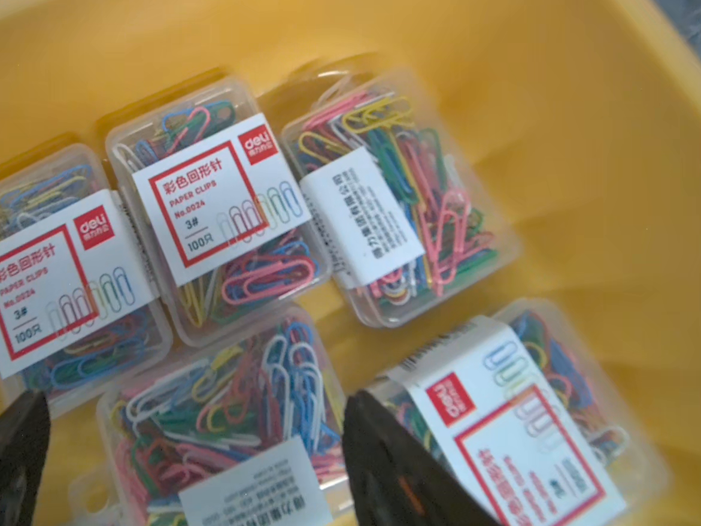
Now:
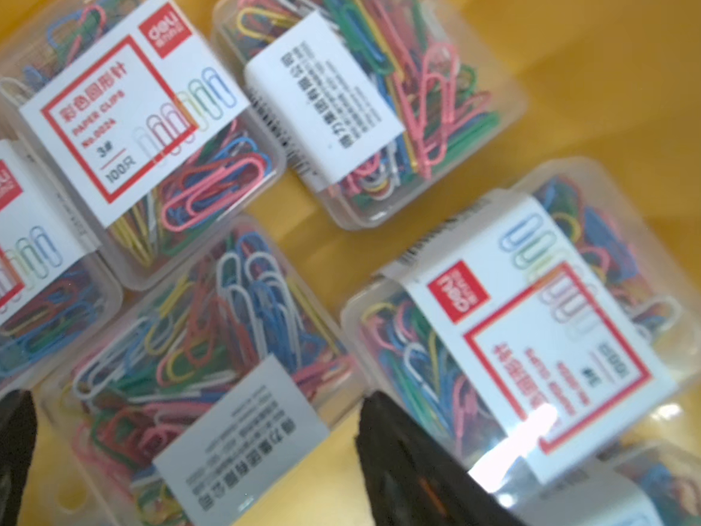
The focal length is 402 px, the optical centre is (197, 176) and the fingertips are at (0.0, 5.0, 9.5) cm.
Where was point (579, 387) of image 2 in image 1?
[547, 496]
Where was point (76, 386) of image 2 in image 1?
[129, 407]
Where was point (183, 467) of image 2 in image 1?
[202, 508]
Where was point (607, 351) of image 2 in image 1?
[569, 466]
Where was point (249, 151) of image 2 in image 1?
[303, 254]
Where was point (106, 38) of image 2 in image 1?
[212, 138]
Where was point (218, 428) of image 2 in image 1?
[239, 484]
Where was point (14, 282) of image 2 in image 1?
[91, 309]
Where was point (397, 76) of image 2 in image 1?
[420, 207]
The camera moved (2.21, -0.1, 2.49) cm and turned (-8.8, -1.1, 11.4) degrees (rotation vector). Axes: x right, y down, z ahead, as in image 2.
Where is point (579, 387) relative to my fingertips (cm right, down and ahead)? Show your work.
Match in image 1: (547, 496)
Lens distortion: small, but non-square pixels can throw off triangulation
Depth ~ 8.7 cm
Right of the camera ~ 8.3 cm
Down from the camera ~ 4.3 cm
From the fingertips = (right, down, depth) - fingertips = (8.3, 4.3, 8.7) - (0.0, 5.0, 9.5) = (8.3, -0.7, -0.8) cm
Between the fingers? no
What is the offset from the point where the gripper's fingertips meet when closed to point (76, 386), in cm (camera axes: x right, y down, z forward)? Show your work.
Match in image 1: (129, 407)
Lens distortion: small
Corrected for the turn = (129, 407) rotated by (8.8, 1.1, -11.4) degrees = (179, 338)
Shift in x = 179 - 76 = 103 px
Pixels from centre = 179 - 197 = -18 px
Depth = (focal length * move right - pixels from centre * move ahead) / shift = (402 * 2.21 - (-18) * 2.49) / 103 = (888.42 - (-44.82)) / 103 = 933.24 / 103 = 9.1 cm
Right of the camera ~ -2.7 cm
Down from the camera ~ 4.4 cm
From the fingertips = (right, down, depth) - fingertips = (-2.7, 4.4, 9.1) - (0.0, 5.0, 9.5) = (-2.7, -0.6, -0.4) cm
Between the fingers? maybe
